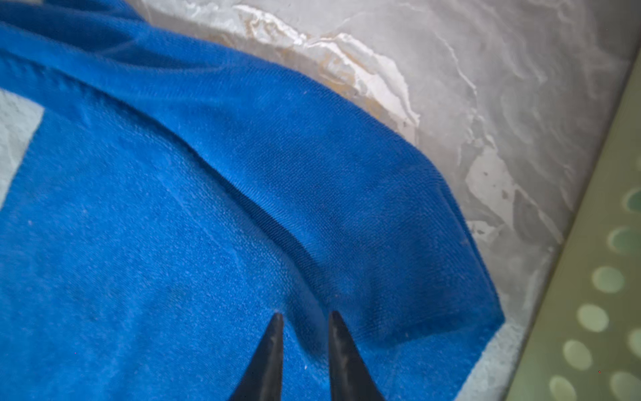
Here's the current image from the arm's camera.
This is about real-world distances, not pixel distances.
Say how far pixel (534, 150) is from pixel (505, 81). A rough figure will do.
Answer: 0.03 m
Looking at this photo, what's the depth of pixel (360, 336)? A rough figure will do.
Answer: 0.11 m
whats closer to the camera pixel (94, 216) or pixel (550, 112)
Answer: pixel (550, 112)
Depth of pixel (534, 150) from the viewer? A rough figure will do.
Answer: 0.11 m
